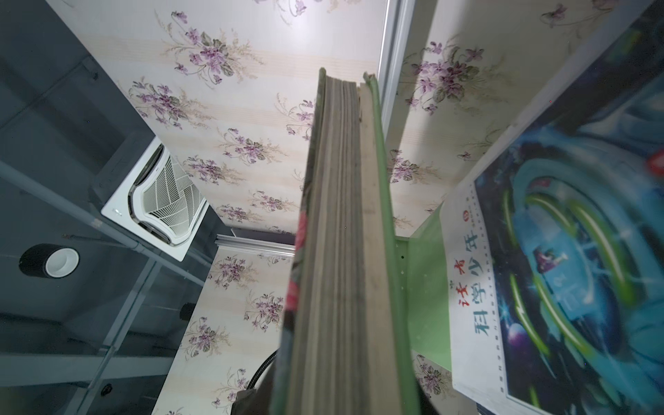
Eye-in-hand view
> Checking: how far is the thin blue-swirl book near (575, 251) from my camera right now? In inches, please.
I'd estimate 4.9in.
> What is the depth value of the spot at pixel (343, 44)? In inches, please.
Close to 14.1in.
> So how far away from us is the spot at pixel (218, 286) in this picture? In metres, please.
Looks like 0.878m.
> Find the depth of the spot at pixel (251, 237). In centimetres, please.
I'd estimate 99.3cm.
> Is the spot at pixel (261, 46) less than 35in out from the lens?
Yep.
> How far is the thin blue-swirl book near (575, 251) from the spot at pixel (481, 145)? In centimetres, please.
It's about 39.5cm.
